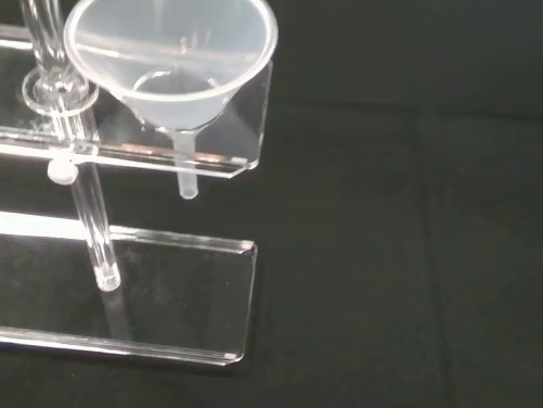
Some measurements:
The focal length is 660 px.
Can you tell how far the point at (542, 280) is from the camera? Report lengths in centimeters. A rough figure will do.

Approximately 49 centimeters

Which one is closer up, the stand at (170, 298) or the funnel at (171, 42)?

The funnel

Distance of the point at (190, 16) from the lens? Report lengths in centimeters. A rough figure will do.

Approximately 32 centimeters

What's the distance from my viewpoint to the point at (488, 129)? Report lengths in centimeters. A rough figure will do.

Approximately 59 centimeters

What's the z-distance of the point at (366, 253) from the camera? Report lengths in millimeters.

Approximately 494 millimeters

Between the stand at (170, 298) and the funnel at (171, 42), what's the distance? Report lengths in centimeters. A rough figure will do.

Approximately 20 centimeters

